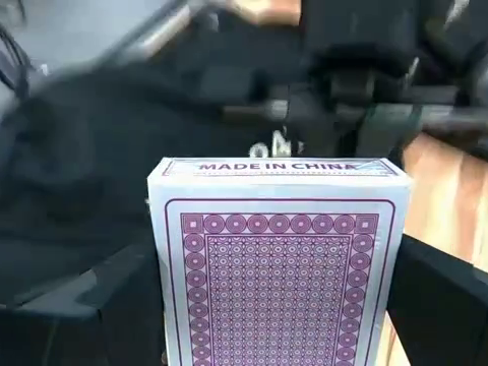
**Is the card box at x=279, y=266 positioned less than 2 inches from the arm's fingertips? True or false?**
true

